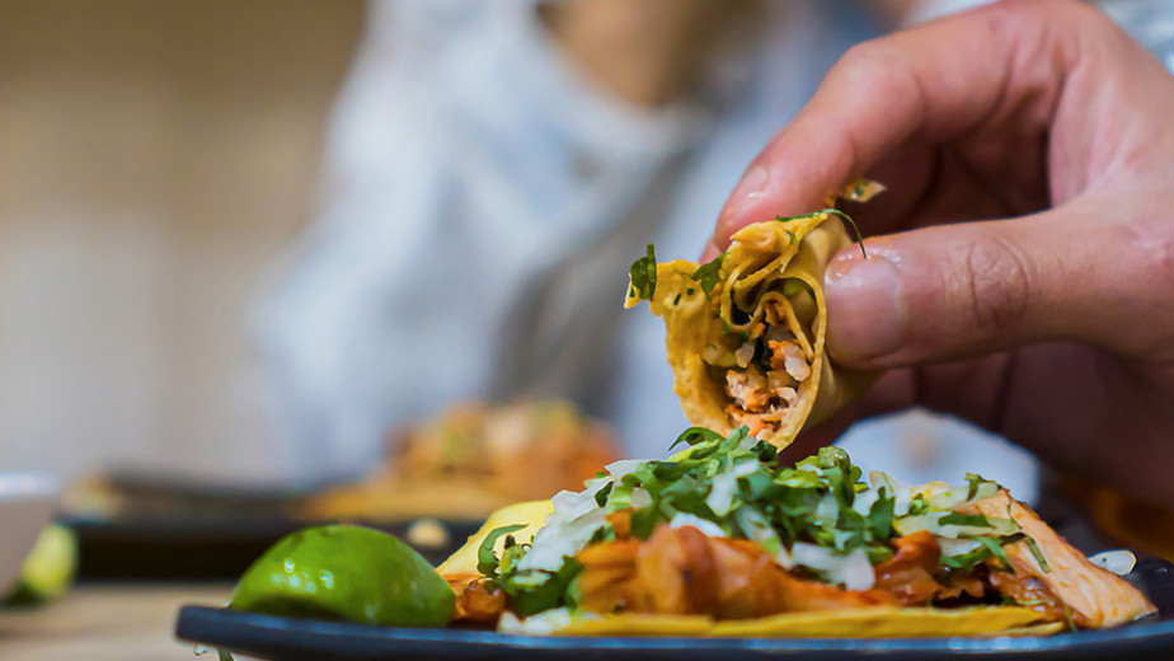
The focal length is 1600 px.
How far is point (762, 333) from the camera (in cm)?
38.1
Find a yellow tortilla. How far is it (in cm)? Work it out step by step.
Pixel: (766, 623)
Opposite edges: (437, 571), (1062, 628)
Size in the image = √((1062 − 437)² + (628 − 571)²) = 628 px
True size ≈ 11.0 cm
Distance from the camera = focal length × true size / size in the image = 1600 × 11.0 / 628 = 28.0 cm
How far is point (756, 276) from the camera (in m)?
0.36
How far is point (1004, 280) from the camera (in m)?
0.40
